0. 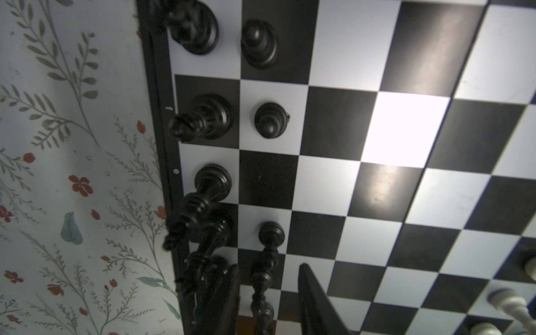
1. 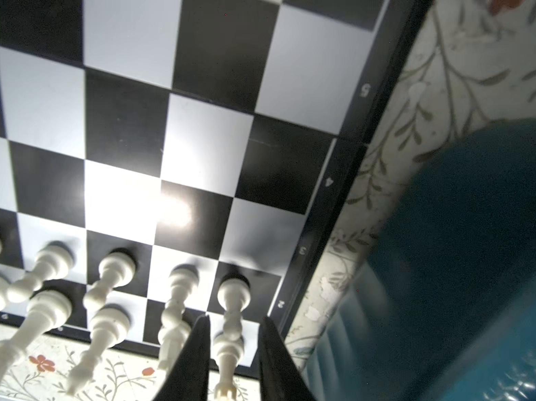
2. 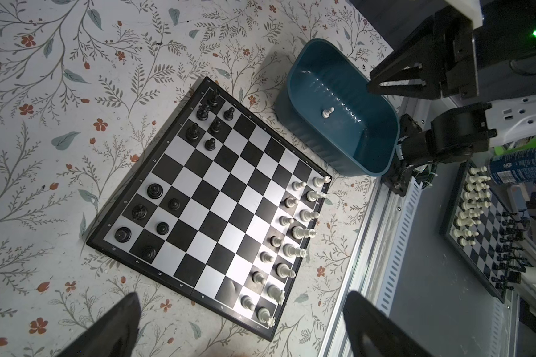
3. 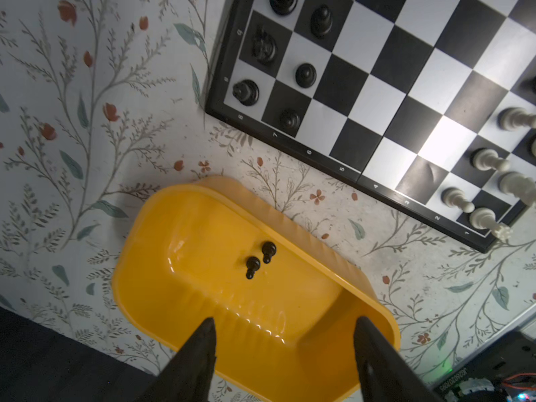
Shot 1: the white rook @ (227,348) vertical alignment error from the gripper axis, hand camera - Down 1.4 inches.
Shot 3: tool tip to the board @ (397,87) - 6.9 inches.
